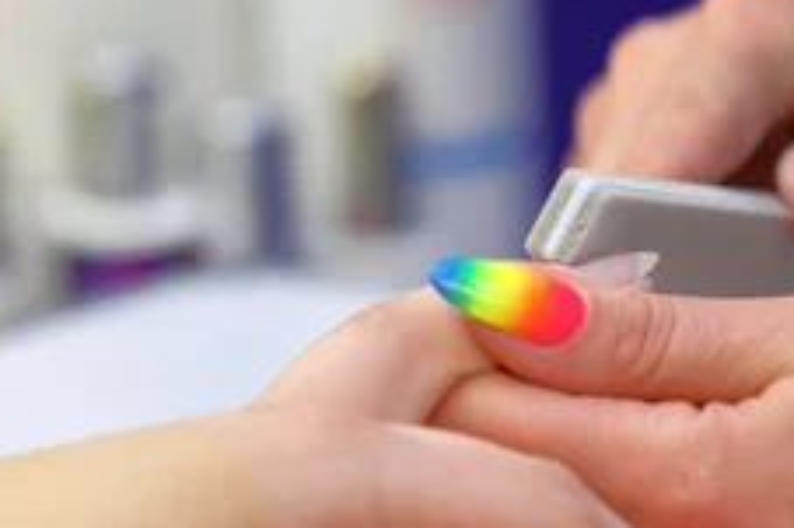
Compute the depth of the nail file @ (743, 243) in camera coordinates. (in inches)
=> About 30.1 in
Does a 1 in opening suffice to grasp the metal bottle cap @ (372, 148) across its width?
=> Yes
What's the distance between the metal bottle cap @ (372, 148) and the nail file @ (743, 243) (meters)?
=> About 0.332 m
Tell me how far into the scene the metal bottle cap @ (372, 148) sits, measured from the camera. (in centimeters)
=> About 109.1 cm
